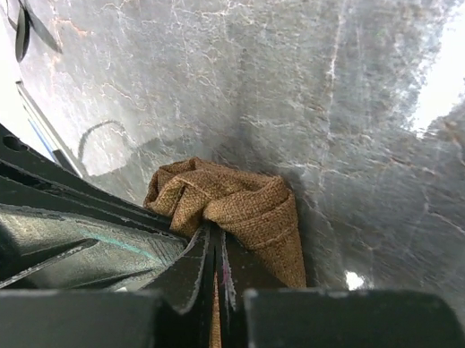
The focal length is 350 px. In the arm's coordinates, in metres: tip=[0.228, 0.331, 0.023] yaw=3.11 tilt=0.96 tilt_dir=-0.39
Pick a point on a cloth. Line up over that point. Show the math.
Cloth: at (192, 190)
Spot straight below the gripper: (216, 227)
Offset right in the picture: about 0.004 m
Offset up in the picture: about 0.027 m
Picture right, in the arm's axes = (cos(yaw), sin(yaw)) = (cos(3.11), sin(3.11)) = (-1.000, 0.032)
Picture up, in the arm's axes = (-sin(yaw), cos(yaw)) = (-0.032, -1.000)
Move = offset right * picture right + offset up * picture up = 0.004 * (-1.000, 0.032) + 0.027 * (-0.032, -1.000) = (-0.005, -0.027) m
Target = tip + move = (0.228, 0.331) + (-0.005, -0.027) = (0.223, 0.304) m
Length of the move = sqrt((-0.005)^2 + (-0.027)^2) = 0.027 m
Lined up before moving (within 0.02 m)? 0.027 >= 0.02, so no
